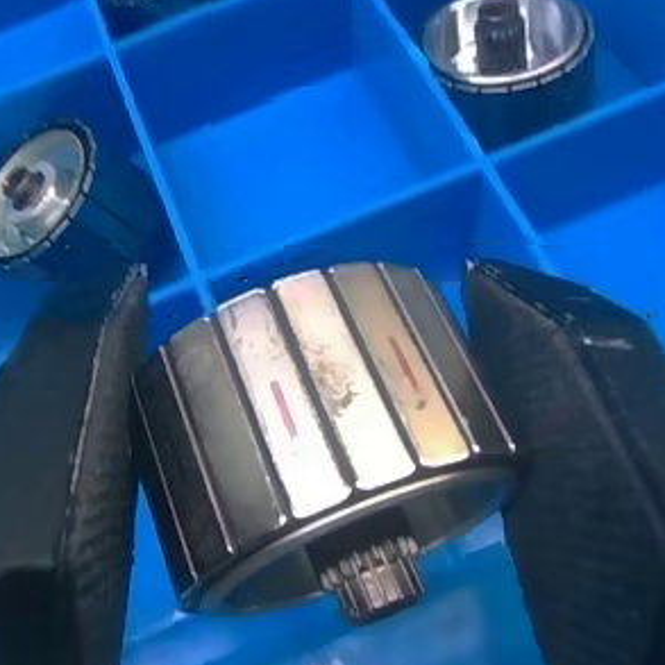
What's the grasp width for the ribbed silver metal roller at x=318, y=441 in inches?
The width of the ribbed silver metal roller at x=318, y=441 is 1.4 inches.
